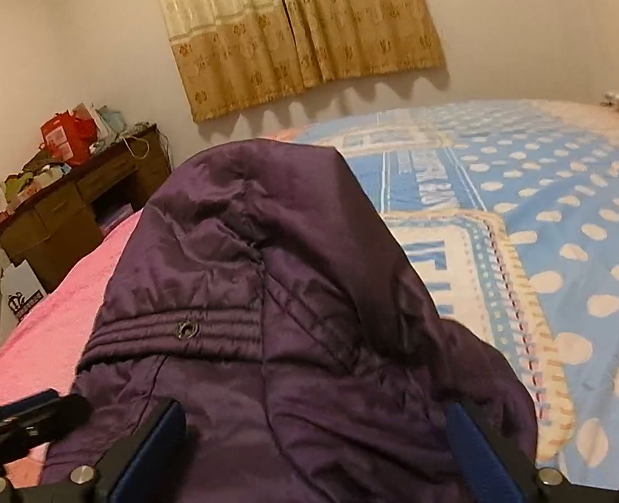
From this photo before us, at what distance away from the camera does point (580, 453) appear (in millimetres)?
126

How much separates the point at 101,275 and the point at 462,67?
1.795 m

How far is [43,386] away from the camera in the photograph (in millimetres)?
305

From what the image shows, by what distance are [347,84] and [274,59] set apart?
40.4 centimetres

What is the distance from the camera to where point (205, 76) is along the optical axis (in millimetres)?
1765

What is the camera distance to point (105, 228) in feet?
5.413

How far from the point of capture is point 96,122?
181.9cm

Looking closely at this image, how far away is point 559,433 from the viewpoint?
0.142m

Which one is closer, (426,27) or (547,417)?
(547,417)

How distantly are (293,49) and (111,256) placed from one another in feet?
4.900

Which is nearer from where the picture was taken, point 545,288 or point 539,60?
point 545,288

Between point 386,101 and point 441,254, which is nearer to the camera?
point 441,254

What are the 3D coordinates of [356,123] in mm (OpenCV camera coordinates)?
(134, -377, 981)

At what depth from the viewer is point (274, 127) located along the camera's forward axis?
6.315ft

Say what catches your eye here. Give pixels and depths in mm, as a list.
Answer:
- cluttered wooden desk (80, 205): 1435 mm

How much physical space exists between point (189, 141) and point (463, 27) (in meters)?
1.696

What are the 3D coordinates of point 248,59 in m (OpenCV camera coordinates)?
(-0.324, -1.045, 1.679)

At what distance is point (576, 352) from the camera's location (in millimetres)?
181
